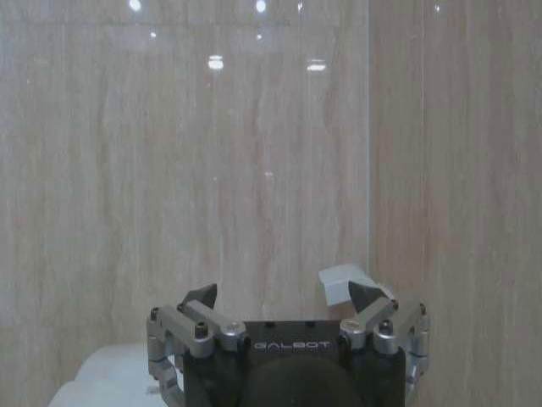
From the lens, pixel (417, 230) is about 19.9 inches away.
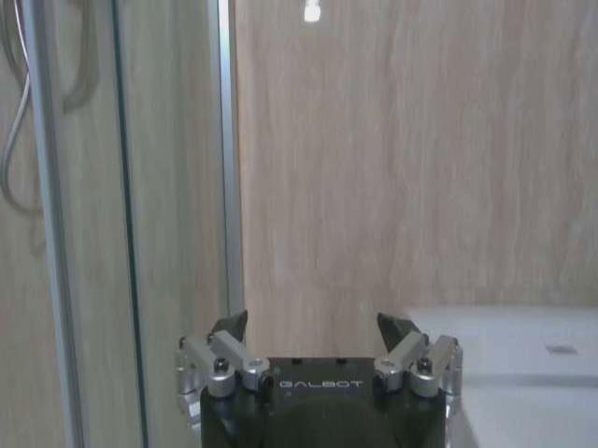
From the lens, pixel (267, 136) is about 27.9 inches away.
